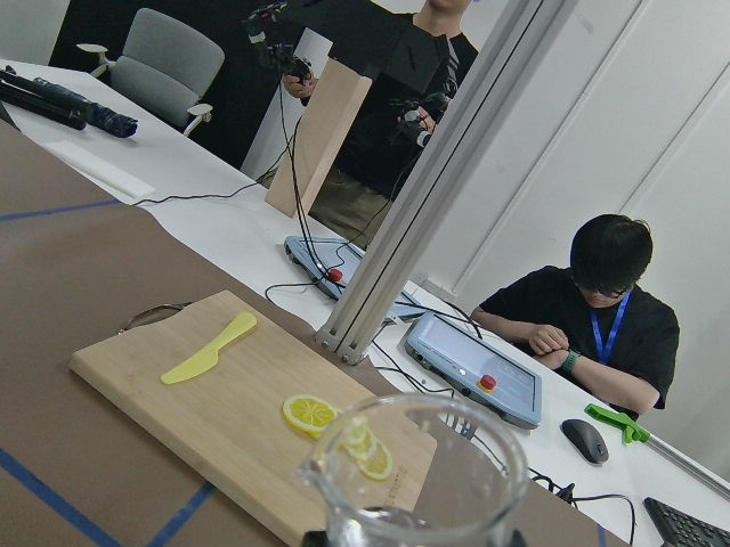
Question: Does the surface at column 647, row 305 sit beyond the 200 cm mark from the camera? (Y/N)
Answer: N

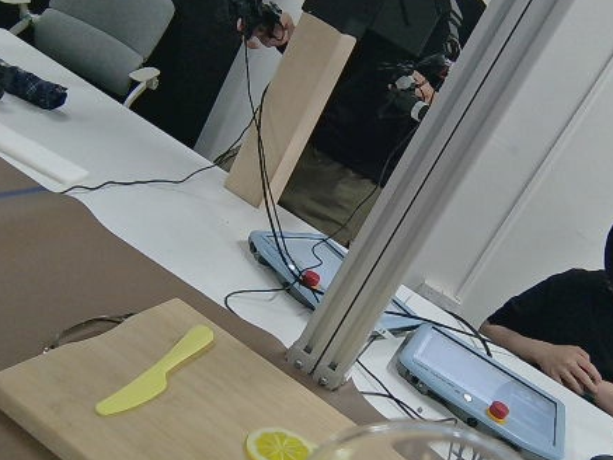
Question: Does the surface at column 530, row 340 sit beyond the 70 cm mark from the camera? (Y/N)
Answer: Y

